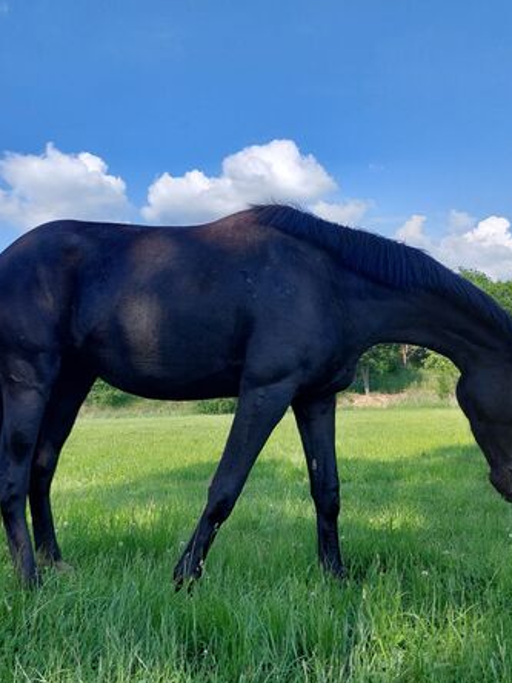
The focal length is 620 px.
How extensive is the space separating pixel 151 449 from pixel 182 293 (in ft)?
43.1

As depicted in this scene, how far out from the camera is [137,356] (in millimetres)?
3922

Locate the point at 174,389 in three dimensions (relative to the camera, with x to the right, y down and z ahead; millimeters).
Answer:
(-529, 315, 3998)

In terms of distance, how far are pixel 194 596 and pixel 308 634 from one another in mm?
639

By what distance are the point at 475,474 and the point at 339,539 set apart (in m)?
5.98

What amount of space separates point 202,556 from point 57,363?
60.7 inches

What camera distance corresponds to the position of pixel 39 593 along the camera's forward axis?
3156 mm

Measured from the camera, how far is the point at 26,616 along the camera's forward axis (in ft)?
9.50

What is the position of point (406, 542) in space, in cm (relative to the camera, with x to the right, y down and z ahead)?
(114, 153, 472)

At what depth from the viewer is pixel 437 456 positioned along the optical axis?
495 inches

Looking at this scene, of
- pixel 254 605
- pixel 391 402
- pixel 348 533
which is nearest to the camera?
pixel 254 605

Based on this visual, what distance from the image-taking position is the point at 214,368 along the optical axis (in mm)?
3889

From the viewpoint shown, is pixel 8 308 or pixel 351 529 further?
pixel 351 529

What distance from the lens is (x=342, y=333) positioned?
13.1ft

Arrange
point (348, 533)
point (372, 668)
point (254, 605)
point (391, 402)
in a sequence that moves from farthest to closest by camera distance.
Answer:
point (391, 402) > point (348, 533) > point (254, 605) > point (372, 668)

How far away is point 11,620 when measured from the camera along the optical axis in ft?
9.40

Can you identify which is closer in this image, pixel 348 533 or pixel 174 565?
pixel 174 565

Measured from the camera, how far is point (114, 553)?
4545 mm

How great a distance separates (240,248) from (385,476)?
6.96 meters

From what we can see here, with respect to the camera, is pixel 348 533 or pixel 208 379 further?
pixel 348 533

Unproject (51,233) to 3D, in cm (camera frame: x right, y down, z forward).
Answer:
(-139, -73, 419)

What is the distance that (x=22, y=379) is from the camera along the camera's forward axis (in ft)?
13.0

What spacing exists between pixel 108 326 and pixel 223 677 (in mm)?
2259
